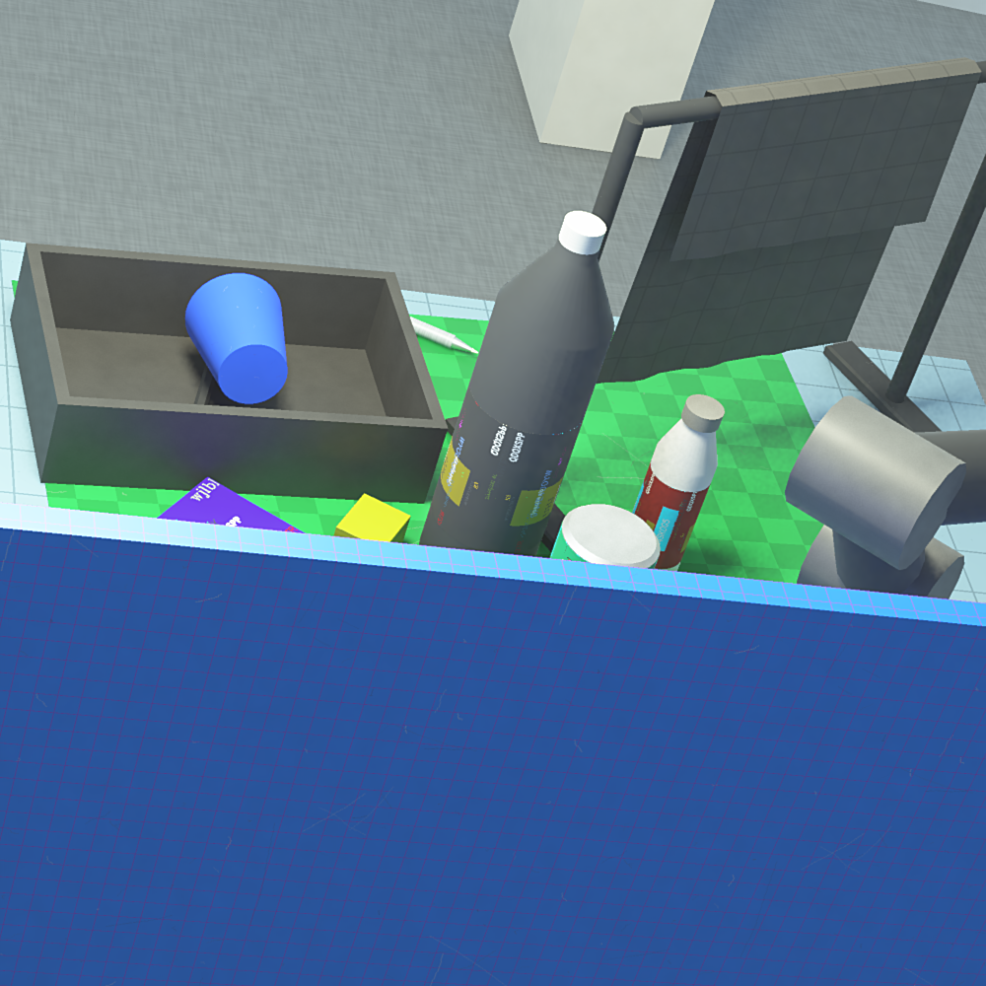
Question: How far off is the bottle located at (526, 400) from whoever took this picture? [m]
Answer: 2.30 metres.

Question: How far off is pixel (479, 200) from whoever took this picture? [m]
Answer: 4.18 metres.

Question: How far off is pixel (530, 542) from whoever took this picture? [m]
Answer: 2.40 metres.

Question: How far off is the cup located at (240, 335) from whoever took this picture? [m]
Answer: 2.44 metres.

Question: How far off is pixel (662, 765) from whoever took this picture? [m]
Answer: 1.81 metres.

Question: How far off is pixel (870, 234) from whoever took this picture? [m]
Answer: 2.59 metres.

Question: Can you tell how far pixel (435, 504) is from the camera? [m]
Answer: 2.40 metres.

